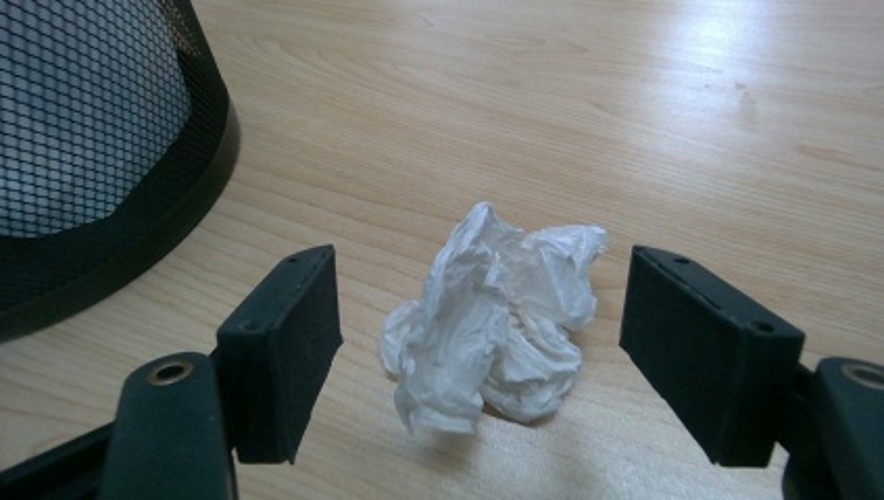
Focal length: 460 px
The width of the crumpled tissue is 0.056 m.
